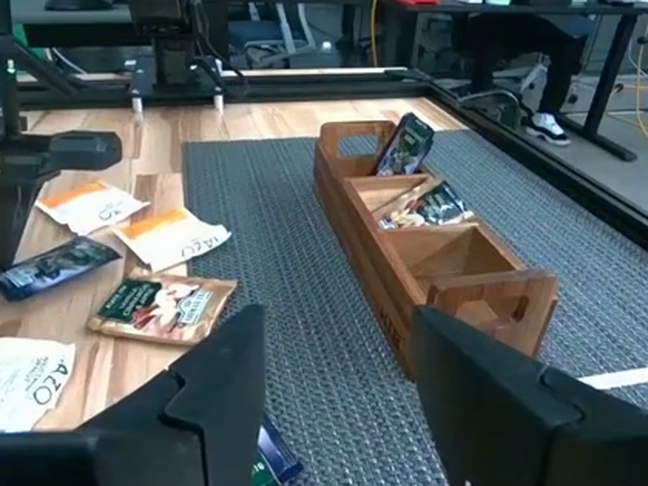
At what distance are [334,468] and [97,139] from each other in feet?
0.82

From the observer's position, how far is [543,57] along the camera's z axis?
10.876 ft

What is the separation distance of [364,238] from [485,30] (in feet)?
9.50

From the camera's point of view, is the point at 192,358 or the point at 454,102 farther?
the point at 454,102

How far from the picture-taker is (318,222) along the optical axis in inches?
16.67

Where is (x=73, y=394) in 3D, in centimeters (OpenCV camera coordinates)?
(-13.2, 8.0, 25.5)

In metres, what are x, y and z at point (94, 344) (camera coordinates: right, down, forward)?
(-0.135, 0.060, 0.287)

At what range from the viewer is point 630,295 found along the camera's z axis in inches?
14.19

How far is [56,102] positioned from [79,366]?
491 mm

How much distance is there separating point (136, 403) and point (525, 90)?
364.0 cm

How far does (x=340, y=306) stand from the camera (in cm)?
33.2

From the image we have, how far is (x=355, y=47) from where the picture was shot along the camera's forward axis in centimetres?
339.2

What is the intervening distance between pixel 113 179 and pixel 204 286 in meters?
0.20

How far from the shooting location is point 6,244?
333 mm

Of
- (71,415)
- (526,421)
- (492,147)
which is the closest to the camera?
(526,421)

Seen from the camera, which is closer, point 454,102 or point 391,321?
point 391,321

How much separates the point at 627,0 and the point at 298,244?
9.046ft

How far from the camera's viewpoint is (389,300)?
0.988ft

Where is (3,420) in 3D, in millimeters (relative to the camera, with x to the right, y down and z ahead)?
(-156, 87, 234)

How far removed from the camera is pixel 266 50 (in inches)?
117.18

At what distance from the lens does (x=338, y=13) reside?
3.42m

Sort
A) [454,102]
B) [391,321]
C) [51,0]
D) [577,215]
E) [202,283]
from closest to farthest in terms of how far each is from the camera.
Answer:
1. [391,321]
2. [202,283]
3. [577,215]
4. [454,102]
5. [51,0]

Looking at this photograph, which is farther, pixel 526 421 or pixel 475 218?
pixel 475 218
